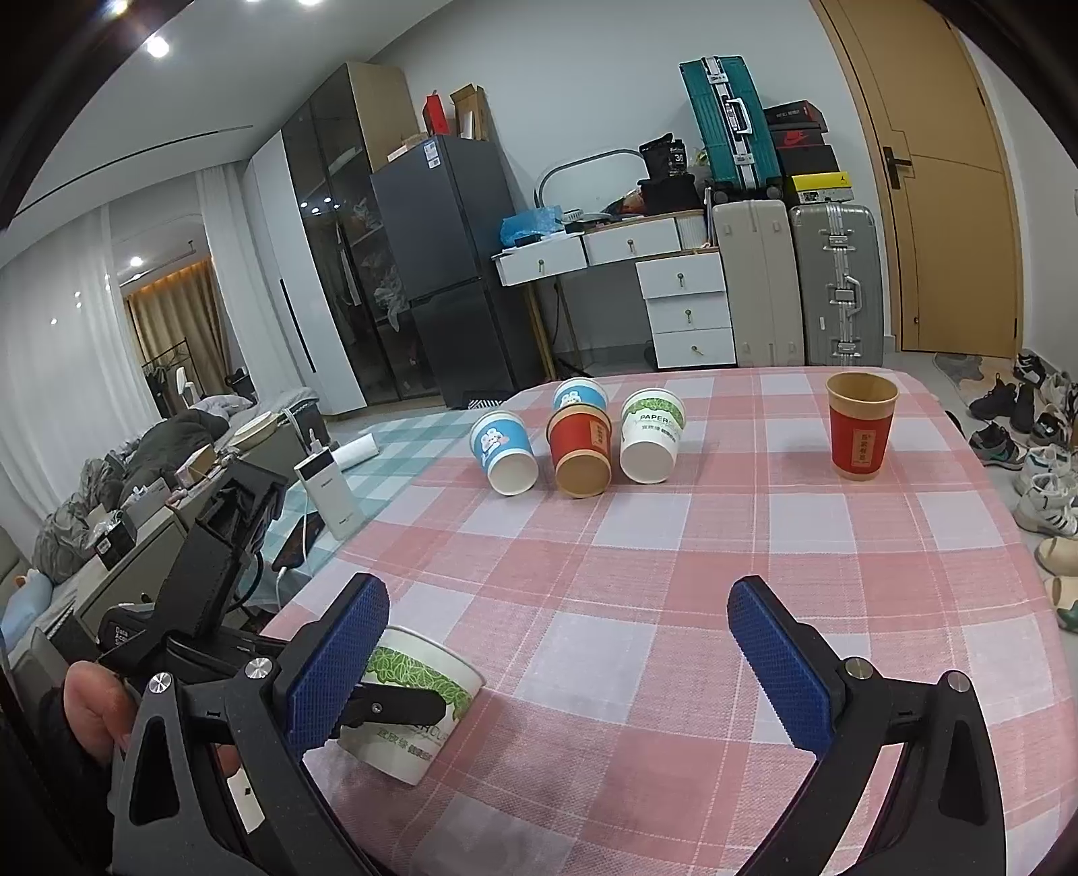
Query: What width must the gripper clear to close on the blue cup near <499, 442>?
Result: About 59 mm.
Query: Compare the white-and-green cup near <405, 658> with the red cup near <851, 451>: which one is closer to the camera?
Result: The white-and-green cup.
